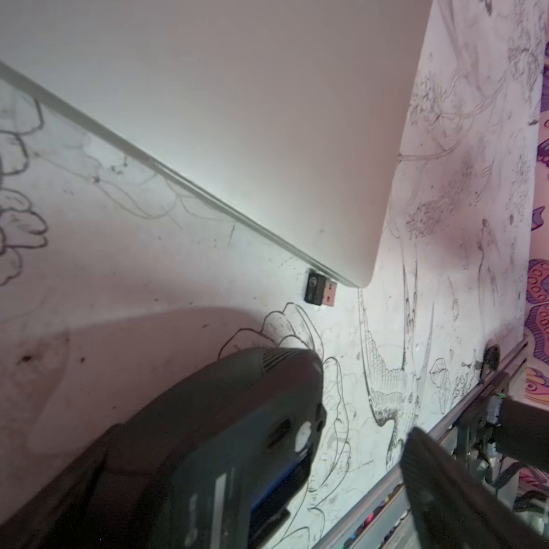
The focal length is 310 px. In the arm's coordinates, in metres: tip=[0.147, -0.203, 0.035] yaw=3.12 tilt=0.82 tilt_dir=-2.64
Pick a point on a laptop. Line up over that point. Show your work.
Laptop: at (255, 96)
Where the gripper would land: (222, 411)
Error right in the picture ~ 0.014 m
Error up in the picture ~ 0.106 m
Picture right, in the arm's axes = (cos(yaw), sin(yaw)) = (cos(3.12), sin(3.12)) = (-1.000, 0.022)
Picture up, in the arm's axes = (-sin(yaw), cos(yaw)) = (-0.022, -1.000)
Move = error right * picture right + error up * picture up = 0.014 * (-1.000, 0.022) + 0.106 * (-0.022, -1.000) = (-0.016, -0.106) m
Target = tip + move = (0.147, -0.203) + (-0.016, -0.106) = (0.131, -0.309) m
Length of the move = sqrt((-0.016)**2 + (-0.106)**2) = 0.107 m
Already lined up (within 0.02 m)? 0.107 >= 0.02, so no
